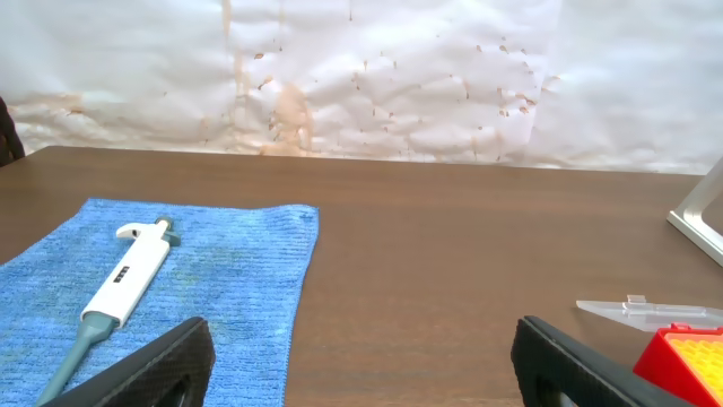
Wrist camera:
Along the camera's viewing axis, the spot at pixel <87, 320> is 28.8 centimeters out.
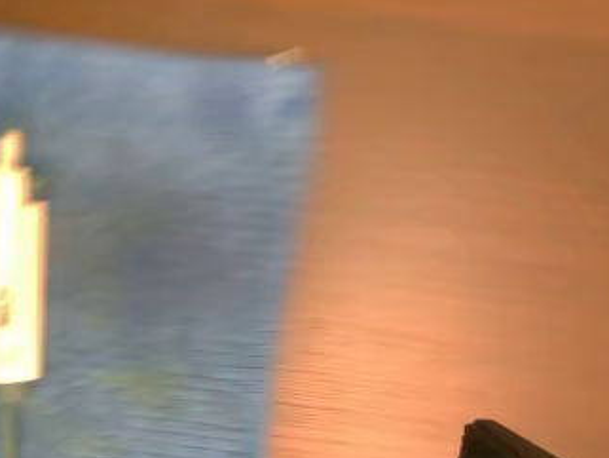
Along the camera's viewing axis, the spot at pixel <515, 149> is 38.7 centimeters out.
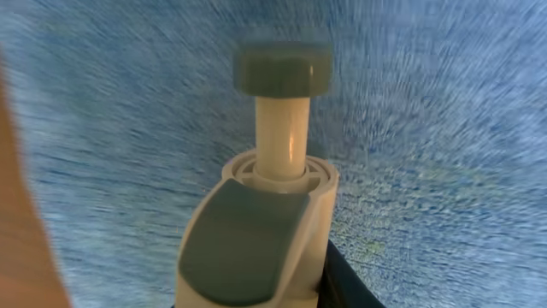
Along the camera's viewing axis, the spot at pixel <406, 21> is 9.2 centimeters out.
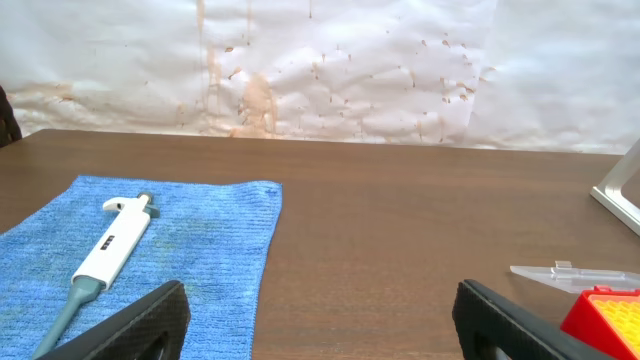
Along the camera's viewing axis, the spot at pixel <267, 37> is 53.7 centimeters out.
